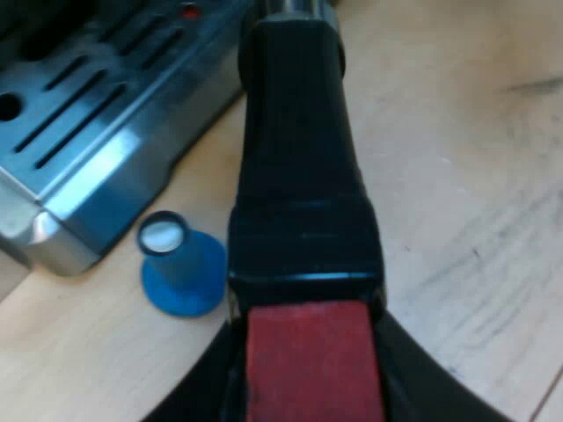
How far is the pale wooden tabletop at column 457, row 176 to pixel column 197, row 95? 0.166 m
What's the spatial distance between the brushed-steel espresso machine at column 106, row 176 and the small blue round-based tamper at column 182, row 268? 0.065 m
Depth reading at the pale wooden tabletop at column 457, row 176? 0.335 m
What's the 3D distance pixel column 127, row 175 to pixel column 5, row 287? 0.095 m
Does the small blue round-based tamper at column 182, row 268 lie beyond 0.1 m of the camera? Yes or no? yes
